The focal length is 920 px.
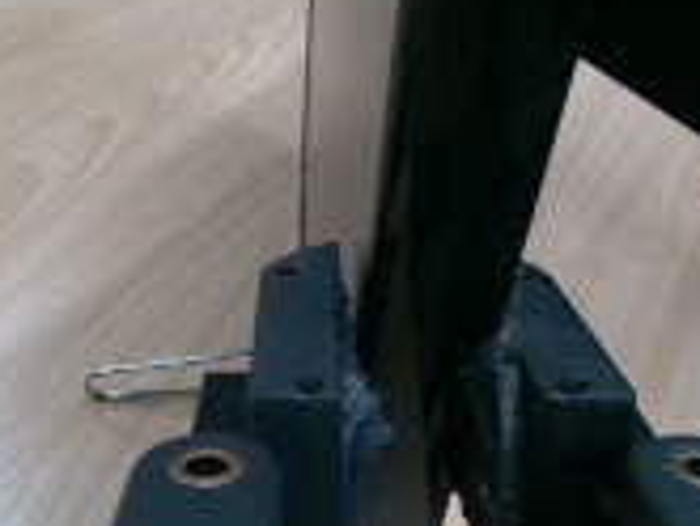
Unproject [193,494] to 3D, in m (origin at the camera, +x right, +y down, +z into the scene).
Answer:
(-0.012, 0.018, 0.070)

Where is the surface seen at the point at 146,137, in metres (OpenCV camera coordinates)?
(-0.089, -0.054, 0.401)

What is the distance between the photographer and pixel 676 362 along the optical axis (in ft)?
1.45

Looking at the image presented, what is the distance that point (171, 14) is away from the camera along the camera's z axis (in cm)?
47.5

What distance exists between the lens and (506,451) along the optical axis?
0.08 meters

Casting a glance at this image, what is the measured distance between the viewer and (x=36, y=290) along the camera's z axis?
32.1 cm

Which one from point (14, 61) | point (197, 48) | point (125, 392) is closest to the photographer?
point (125, 392)

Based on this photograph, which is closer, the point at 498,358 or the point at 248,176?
the point at 498,358

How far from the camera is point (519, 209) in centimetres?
8.0

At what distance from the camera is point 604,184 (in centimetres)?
53.0

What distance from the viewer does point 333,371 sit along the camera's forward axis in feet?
0.27

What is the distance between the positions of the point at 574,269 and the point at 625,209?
0.263 feet

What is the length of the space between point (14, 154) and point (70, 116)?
37 mm

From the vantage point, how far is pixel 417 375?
0.289 ft

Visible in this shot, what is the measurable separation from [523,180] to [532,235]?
39.5cm

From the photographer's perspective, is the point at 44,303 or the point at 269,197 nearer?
the point at 44,303

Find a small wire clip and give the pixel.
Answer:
(159, 379)
